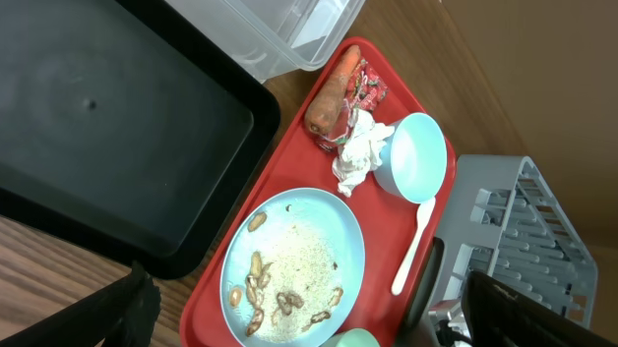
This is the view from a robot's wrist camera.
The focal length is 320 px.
Prompt: Which one's further back, the white spoon @ (413, 247) or the light blue plate @ (289, 258)?
Response: The white spoon is farther.

Prompt: Which of these two is further from the camera: the surface at (398, 263), the surface at (62, 199)?
Response: The surface at (398, 263) is further away.

Prompt: Which is the far one, the surface at (402, 65) or the surface at (183, 134)?
Response: The surface at (402, 65) is further away.

